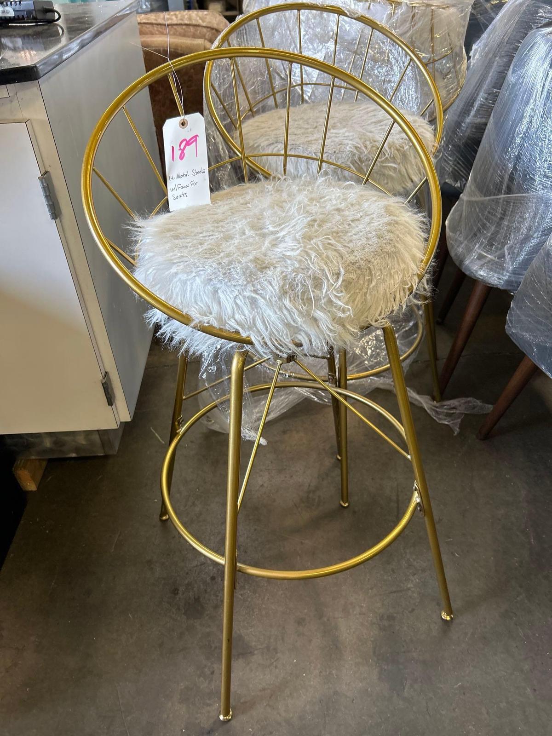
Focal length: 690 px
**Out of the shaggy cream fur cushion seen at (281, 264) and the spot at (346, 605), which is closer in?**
the shaggy cream fur cushion seen at (281, 264)

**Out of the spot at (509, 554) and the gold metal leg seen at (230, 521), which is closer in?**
the gold metal leg seen at (230, 521)

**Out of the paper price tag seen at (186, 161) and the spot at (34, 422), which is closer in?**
the paper price tag seen at (186, 161)

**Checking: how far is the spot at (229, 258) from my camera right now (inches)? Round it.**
about 35 inches

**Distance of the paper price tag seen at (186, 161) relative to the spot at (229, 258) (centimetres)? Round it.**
about 18 centimetres

